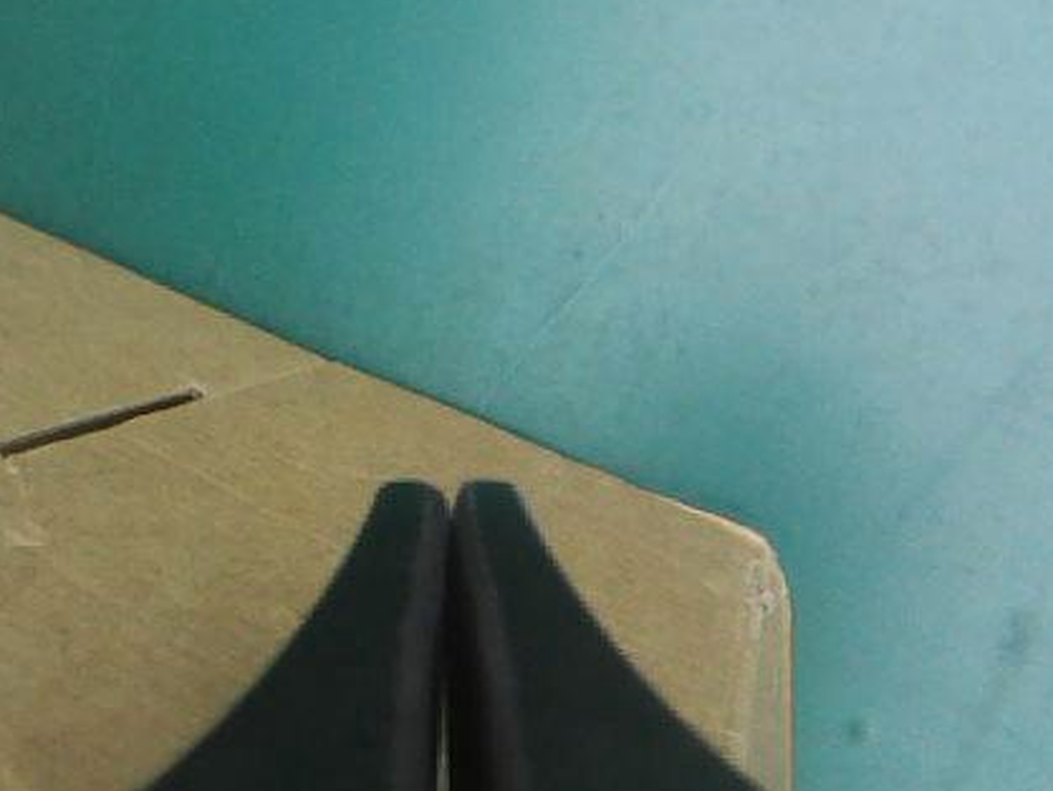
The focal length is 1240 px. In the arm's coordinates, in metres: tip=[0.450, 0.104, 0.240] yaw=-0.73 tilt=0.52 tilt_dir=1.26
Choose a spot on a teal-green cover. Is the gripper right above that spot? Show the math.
Teal-green cover: at (720, 89)
Spot straight below the gripper: (596, 472)
Gap right in the picture ≈ 0.027 m
Gap up in the picture ≈ 0.085 m
Picture right, in the arm's axes = (cos(yaw), sin(yaw)) = (cos(-0.73), sin(-0.73)) = (0.745, -0.667)
Picture up, in the arm's axes = (-sin(yaw), cos(yaw)) = (0.667, 0.745)
Move = gap right × picture right + gap up × picture up = 0.027 × (0.745, -0.667) + 0.085 × (0.667, 0.745) = (0.077, 0.045) m
New position = tip + move = (0.450, 0.104) + (0.077, 0.045) = (0.527, 0.149) m
Length of the move = √(0.077² + 0.045²) = 0.089 m
Lined up (within 0.02 m)? 0.089 ≥ 0.02, so no
